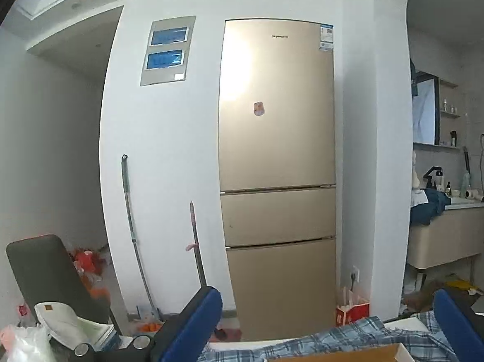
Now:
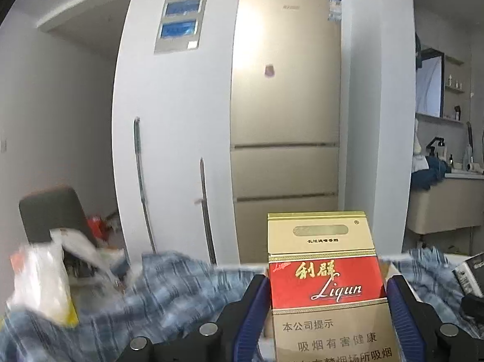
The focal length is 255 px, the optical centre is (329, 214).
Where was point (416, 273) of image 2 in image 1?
[427, 350]
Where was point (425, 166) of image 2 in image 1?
[424, 199]
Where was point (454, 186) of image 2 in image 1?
[454, 217]
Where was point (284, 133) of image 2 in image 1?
[276, 176]
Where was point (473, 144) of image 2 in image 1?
[471, 170]
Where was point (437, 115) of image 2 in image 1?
[432, 142]
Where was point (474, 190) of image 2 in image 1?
[474, 218]
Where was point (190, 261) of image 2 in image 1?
hidden
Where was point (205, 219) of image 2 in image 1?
[198, 265]
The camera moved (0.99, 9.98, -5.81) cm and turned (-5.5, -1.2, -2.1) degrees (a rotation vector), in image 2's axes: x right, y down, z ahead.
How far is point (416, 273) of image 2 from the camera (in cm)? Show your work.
In image 1: (427, 350)
Lens distortion: too large to triangulate
Estimated depth ≈ 48.3 cm
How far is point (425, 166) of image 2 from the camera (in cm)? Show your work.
In image 1: (424, 199)
Lens distortion: too large to triangulate
Estimated depth ≈ 149.5 cm
